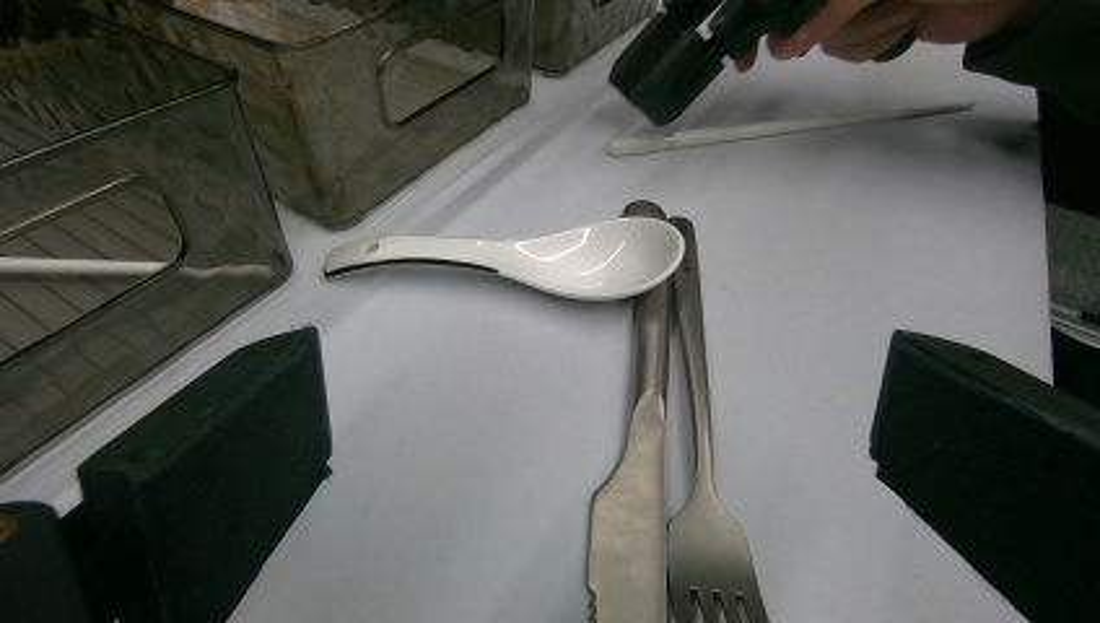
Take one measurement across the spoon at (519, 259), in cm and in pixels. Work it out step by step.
Physical span: about 13.4 cm
Edge pixels: (328, 259), (678, 259)
Span in pixels = 678 - 328 = 350 px
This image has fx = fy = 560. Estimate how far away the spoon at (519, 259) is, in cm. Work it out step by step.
Distance = focal length * physical span / span in pixels = 560 * 13.4 / 350 = 21.4 cm
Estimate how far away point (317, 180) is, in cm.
21.6
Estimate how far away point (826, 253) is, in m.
0.242
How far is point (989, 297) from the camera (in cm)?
22.9
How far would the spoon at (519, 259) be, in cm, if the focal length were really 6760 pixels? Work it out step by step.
Distance = focal length * physical span / span in pixels = 6760 * 13.4 / 350 = 258.8 cm
